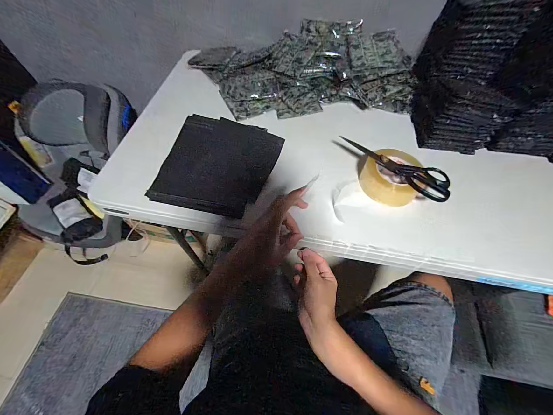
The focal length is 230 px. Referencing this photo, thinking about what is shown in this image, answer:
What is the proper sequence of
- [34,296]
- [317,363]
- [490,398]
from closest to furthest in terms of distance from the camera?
[317,363] → [490,398] → [34,296]

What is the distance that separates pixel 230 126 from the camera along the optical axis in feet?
1.876

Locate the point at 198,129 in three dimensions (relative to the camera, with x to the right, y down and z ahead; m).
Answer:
(-0.186, -0.186, 0.554)

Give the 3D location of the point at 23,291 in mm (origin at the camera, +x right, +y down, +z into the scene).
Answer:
(-1280, 426, 1178)

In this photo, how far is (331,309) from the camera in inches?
15.99

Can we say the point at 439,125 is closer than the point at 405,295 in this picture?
Yes

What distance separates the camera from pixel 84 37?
2.563 feet

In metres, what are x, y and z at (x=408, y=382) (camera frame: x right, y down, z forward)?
(0.258, 0.343, 0.456)

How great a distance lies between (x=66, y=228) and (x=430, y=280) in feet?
4.456

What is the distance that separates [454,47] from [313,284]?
63.9cm

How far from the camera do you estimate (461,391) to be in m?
0.884

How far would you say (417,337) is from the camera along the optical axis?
0.512m

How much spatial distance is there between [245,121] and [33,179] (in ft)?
3.275

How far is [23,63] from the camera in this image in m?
0.879

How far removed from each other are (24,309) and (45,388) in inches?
22.23

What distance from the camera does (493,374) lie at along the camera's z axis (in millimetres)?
785

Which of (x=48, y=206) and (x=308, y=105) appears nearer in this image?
(x=308, y=105)

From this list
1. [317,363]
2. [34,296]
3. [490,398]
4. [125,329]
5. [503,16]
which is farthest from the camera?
[34,296]

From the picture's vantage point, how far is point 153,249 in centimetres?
118.2

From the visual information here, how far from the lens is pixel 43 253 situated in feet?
3.866

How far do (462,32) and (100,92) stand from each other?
44.85 inches

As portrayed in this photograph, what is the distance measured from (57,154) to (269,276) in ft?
3.808

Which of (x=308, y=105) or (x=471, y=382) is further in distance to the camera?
(x=471, y=382)
